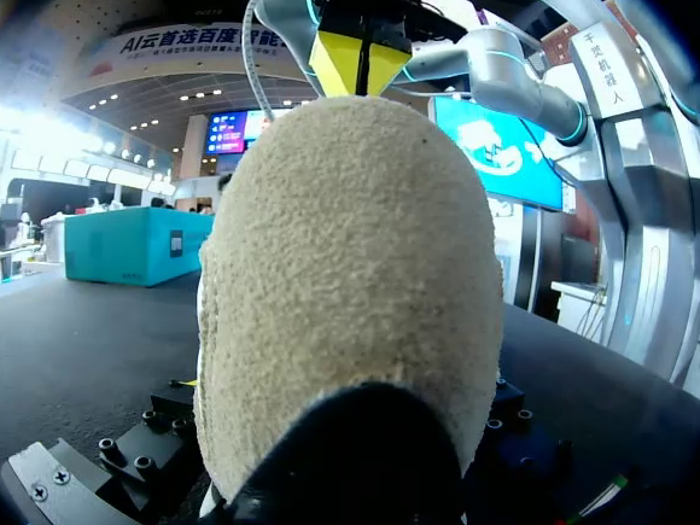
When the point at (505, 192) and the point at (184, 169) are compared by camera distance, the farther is the point at (184, 169).
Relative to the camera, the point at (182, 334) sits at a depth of 0.2m.
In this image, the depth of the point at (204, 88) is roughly 4.3m.
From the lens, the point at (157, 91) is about 3.6m away.
